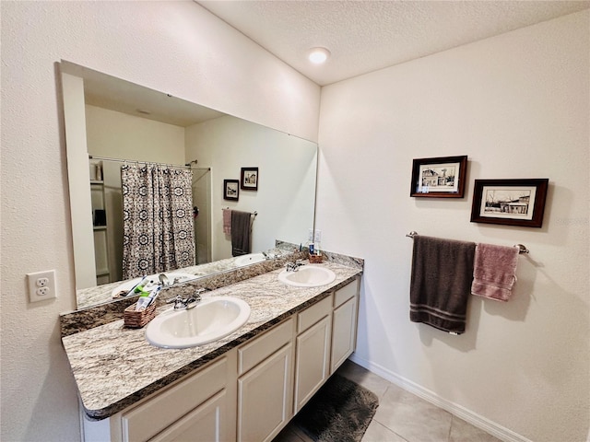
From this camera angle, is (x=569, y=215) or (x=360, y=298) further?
(x=360, y=298)

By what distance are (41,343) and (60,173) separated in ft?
2.31

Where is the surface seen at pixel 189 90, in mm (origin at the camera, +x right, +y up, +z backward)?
(-593, 732, -1384)

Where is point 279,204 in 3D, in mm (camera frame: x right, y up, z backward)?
(-134, 142, -2166)

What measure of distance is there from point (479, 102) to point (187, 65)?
5.84ft

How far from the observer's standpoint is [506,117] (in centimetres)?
149

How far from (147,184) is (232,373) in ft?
3.46

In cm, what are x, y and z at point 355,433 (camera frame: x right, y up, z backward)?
(39, -137, -159)

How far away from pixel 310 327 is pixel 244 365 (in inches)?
21.7

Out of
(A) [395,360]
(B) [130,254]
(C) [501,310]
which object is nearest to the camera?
(B) [130,254]

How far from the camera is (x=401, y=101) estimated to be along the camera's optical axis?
1861 millimetres

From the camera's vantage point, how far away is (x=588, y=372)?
1.33 metres

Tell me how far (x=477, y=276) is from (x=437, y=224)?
0.41m

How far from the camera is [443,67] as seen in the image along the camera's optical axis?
1.68 metres

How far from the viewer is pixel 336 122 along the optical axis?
2219mm

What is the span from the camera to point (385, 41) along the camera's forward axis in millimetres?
1598

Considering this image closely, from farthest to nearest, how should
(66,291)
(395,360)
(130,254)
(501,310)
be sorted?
(395,360) → (501,310) → (130,254) → (66,291)

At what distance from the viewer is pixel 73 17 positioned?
38.7 inches

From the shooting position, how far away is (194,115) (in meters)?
1.44

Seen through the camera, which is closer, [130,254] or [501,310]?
[130,254]

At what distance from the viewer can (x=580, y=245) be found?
1.32 meters

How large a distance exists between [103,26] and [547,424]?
122 inches
